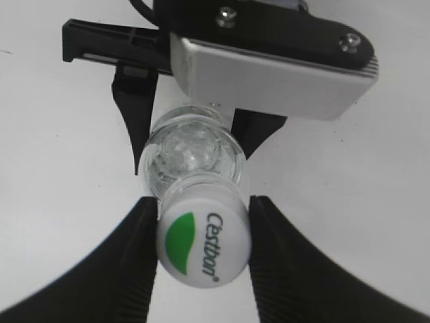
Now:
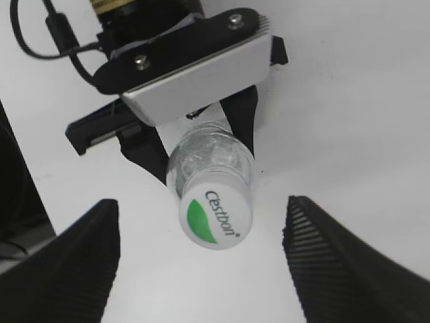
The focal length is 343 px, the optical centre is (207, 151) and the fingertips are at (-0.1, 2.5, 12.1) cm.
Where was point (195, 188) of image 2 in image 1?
[199, 200]
